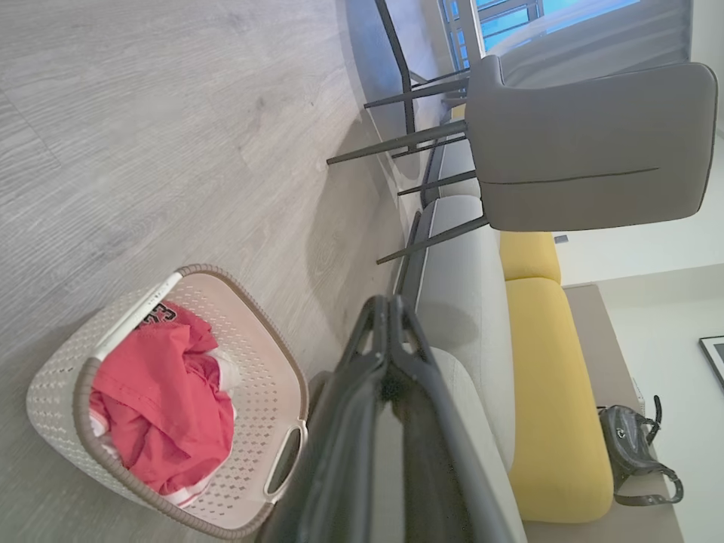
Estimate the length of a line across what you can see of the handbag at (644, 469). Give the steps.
Physical size ≈ 39.0 cm
Endpoints: (632, 408), (651, 505)
Size in the image = √((651 - 632)² + (505 - 408)²) = 99 px
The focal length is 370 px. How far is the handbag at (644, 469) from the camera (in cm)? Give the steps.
Depth = focal length × physical size / size in the image = 370 × 39.0 / 99 = 145.8 cm
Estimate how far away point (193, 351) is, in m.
0.510
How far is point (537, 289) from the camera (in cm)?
206.4
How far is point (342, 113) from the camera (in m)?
1.221
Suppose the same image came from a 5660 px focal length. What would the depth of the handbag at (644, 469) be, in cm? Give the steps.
Depth = focal length × physical size / size in the image = 5660 × 39.0 / 99 = 2229.7 cm
